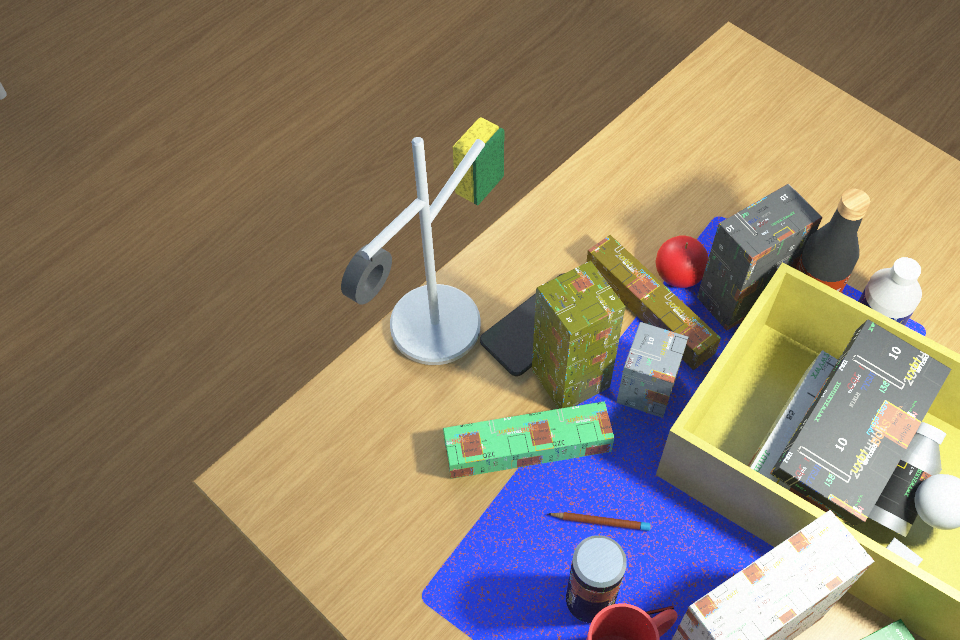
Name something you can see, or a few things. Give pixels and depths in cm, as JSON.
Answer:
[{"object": "box", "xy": [651, 369], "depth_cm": 121.4}]

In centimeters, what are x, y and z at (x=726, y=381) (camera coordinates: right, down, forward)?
(29.6, 7.4, 129.5)

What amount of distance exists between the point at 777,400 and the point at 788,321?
0.098 meters

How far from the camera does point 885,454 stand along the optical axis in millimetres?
1114

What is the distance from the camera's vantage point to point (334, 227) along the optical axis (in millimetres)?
2233

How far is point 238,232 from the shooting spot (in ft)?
7.316

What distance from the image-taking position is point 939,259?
139.4 centimetres

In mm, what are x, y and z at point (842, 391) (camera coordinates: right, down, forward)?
(381, 75, 1134)

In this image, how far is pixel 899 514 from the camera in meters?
1.154

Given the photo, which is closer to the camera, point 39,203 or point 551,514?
point 551,514

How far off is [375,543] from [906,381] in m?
0.600

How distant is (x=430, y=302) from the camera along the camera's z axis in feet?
4.248

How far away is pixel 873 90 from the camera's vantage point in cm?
240.5

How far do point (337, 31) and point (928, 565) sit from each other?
1835 millimetres

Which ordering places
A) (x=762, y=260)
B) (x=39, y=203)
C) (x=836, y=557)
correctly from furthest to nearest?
(x=39, y=203)
(x=762, y=260)
(x=836, y=557)

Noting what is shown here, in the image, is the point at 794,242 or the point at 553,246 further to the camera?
the point at 553,246

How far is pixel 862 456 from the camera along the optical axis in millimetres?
1114

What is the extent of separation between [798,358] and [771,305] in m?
0.079
